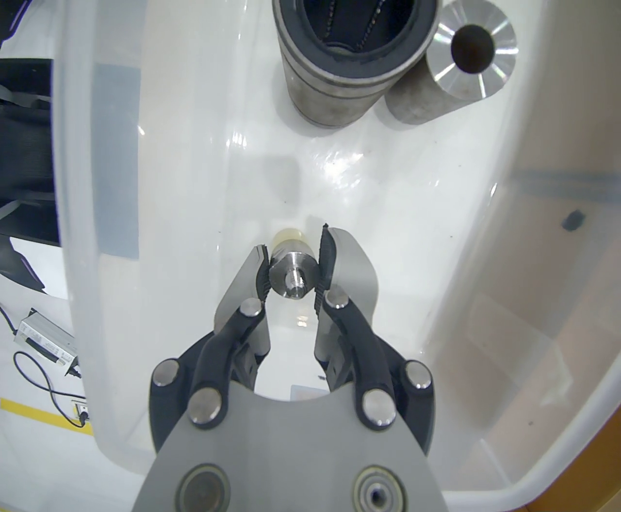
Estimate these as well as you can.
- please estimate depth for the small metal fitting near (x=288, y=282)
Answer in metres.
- around 0.108 m
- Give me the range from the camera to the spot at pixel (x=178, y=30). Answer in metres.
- around 0.121 m
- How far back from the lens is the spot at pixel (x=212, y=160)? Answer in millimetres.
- around 143 mm
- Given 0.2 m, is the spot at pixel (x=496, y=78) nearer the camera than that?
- yes
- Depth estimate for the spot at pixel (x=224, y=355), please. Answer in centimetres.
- around 7.0 cm
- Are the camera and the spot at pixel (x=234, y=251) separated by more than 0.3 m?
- no
